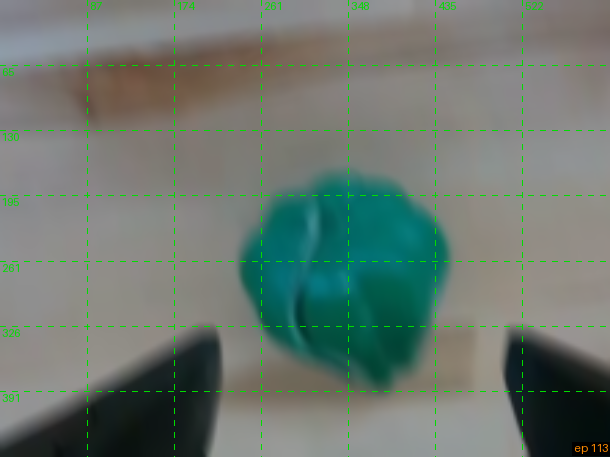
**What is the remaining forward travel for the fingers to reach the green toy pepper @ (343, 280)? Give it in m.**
The fingertips would draw even with the green toy pepper @ (343, 280) after a forward move of 0.014 metres.

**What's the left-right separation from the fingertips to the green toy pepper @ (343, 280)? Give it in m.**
Laterally, the green toy pepper @ (343, 280) lies away from the gripper tips by 0.007 metres to the left.

